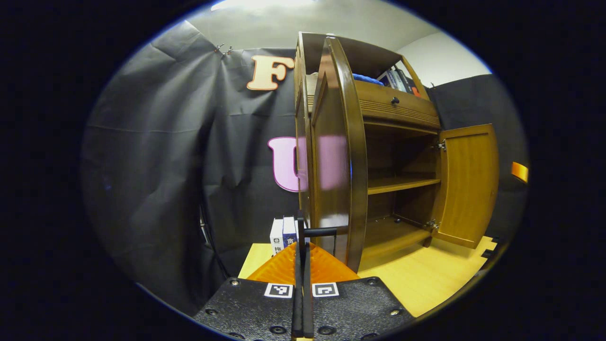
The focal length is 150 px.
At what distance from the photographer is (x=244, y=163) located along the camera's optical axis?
25.69 inches

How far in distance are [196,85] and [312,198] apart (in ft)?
2.225

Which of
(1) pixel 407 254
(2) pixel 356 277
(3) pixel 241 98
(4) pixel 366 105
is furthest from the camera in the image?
(3) pixel 241 98

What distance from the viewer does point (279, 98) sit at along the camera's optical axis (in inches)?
26.69

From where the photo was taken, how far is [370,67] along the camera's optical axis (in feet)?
1.962

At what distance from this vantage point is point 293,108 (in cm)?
69.3

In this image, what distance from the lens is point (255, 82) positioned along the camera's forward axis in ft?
2.088

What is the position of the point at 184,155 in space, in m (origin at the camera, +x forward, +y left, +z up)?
(0.382, 0.386, 0.065)

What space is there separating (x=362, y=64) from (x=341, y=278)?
0.975m

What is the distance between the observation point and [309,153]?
0.355 meters

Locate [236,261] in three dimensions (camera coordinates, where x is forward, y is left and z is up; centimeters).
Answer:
(56.1, 32.1, -48.8)

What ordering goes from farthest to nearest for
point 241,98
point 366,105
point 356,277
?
1. point 241,98
2. point 366,105
3. point 356,277

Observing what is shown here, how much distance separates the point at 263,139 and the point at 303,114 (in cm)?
35.7

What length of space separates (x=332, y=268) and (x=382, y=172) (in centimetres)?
79.2

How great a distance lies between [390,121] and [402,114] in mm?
64

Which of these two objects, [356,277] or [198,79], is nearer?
[356,277]

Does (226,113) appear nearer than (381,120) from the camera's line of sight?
No

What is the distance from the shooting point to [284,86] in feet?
2.220

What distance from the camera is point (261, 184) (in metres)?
0.695

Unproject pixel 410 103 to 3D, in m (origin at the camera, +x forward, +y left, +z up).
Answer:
(0.376, -0.380, 0.276)

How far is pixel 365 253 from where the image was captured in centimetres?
46.0

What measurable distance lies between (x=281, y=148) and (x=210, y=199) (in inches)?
15.85

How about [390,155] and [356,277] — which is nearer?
[356,277]
